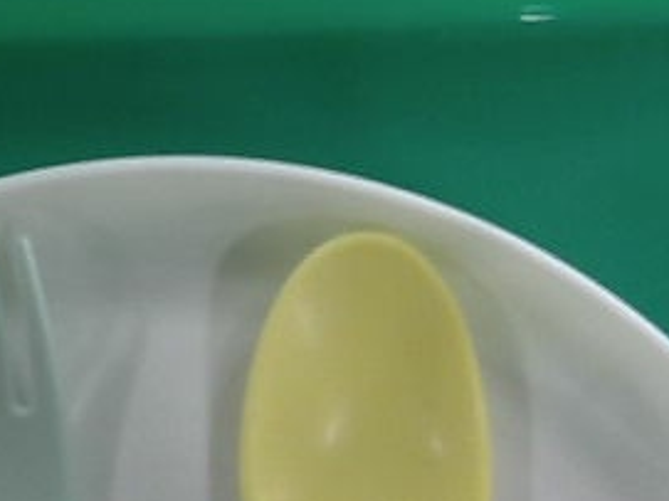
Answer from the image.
yellow spoon (x, y): x=369, y=440
camera range to pixel x=203, y=489: 15.8 cm
